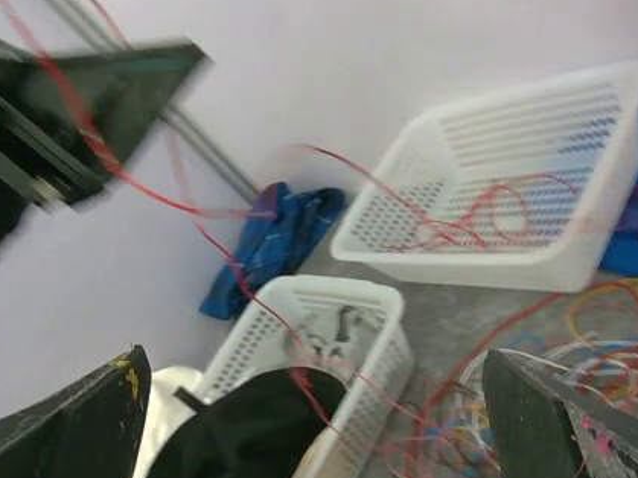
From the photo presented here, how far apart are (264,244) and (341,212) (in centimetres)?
14.6

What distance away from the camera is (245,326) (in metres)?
0.792

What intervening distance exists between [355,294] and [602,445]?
60.7 centimetres

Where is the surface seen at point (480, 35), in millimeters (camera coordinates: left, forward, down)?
(-195, 732, -244)

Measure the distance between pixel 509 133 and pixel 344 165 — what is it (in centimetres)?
31.4

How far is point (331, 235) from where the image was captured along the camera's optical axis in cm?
100.2

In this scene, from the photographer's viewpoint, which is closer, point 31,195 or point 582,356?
point 31,195

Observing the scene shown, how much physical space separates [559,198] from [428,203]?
199 millimetres

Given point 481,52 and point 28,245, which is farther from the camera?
point 28,245

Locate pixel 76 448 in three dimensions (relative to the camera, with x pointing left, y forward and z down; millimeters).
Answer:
(43, 102, 37)

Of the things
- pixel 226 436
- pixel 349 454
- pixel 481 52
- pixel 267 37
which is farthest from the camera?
pixel 267 37

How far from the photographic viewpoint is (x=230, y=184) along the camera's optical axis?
114.0 cm

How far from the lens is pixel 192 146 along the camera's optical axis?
1.088 meters

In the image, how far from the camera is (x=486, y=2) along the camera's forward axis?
69.5 centimetres

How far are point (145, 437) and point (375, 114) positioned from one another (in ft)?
1.874

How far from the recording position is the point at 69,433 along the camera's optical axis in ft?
0.327

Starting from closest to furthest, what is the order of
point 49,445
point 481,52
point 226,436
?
1. point 49,445
2. point 226,436
3. point 481,52

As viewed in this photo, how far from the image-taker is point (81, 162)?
28.6 centimetres

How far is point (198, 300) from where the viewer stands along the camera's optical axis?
1.061 meters

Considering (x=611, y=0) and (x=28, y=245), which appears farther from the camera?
(x=28, y=245)

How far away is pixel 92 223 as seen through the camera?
94.1 cm

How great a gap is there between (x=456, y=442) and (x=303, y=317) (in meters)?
0.280

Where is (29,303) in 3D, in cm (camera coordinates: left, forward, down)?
(42.1, 85.9, 9.4)
